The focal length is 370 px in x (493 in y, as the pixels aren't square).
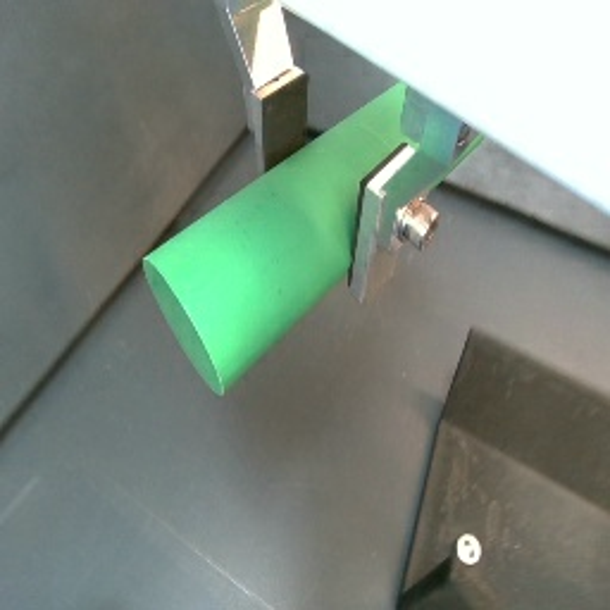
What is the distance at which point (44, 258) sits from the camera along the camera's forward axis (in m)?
0.216

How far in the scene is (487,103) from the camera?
0.063 m

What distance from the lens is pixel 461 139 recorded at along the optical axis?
10.4 centimetres

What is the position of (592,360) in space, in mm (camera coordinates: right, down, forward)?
(181, 25, 227)

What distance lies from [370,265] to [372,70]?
0.219 metres

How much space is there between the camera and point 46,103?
0.730 ft

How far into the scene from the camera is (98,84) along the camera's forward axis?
9.58 inches

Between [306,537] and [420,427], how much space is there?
7.7 cm

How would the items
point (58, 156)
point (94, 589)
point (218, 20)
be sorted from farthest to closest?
point (218, 20) > point (58, 156) > point (94, 589)

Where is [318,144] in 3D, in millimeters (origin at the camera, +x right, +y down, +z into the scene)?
(8, -52, 157)

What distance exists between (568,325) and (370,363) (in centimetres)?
13.3

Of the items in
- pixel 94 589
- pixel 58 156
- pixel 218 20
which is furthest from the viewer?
pixel 218 20

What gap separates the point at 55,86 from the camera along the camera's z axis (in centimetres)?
22.7

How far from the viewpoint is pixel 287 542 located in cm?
18.0

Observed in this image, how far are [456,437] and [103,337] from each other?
0.697 feet

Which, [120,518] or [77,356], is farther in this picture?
[77,356]

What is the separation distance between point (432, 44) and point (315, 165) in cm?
8.3

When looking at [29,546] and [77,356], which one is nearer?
[29,546]

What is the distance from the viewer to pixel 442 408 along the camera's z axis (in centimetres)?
21.2

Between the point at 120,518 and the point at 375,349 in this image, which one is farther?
the point at 375,349

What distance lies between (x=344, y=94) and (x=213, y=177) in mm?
122

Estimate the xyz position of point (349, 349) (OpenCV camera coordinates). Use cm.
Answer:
(3.1, 1.9, 23.0)

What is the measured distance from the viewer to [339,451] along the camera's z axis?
0.200 m
